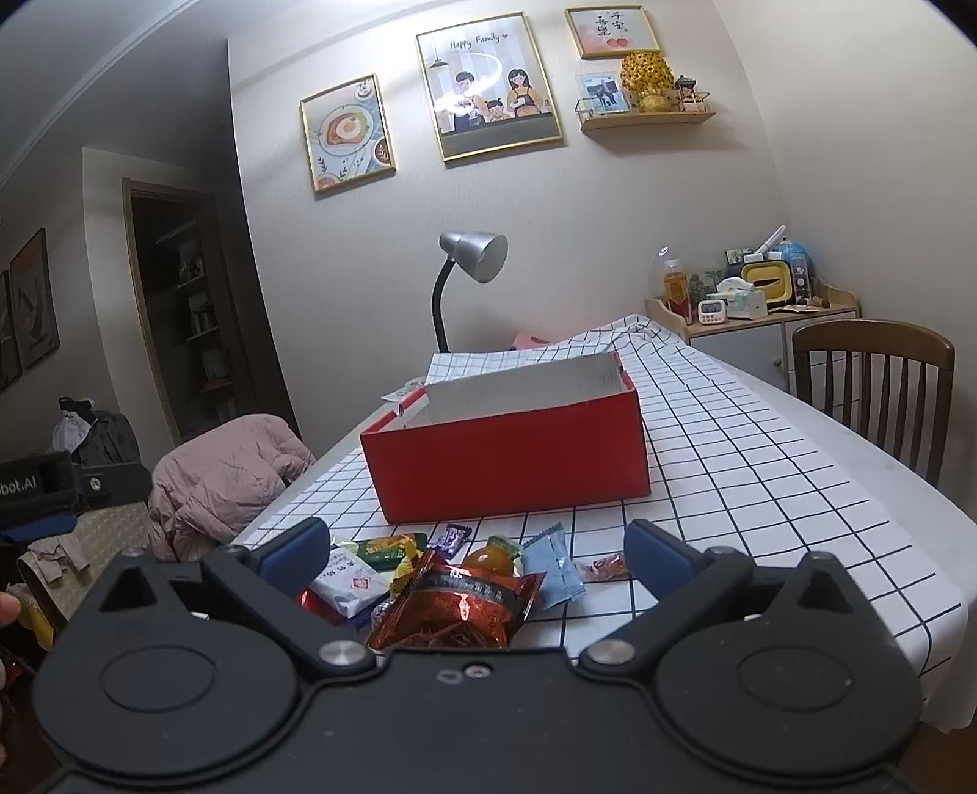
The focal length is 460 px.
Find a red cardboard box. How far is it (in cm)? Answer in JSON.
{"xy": [554, 433], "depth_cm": 41.0}
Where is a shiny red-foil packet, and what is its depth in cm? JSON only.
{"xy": [449, 608], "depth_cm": 25.2}
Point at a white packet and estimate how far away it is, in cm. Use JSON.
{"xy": [347, 586], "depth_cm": 31.8}
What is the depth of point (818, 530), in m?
0.277
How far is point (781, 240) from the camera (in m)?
1.171
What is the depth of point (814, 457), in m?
0.379
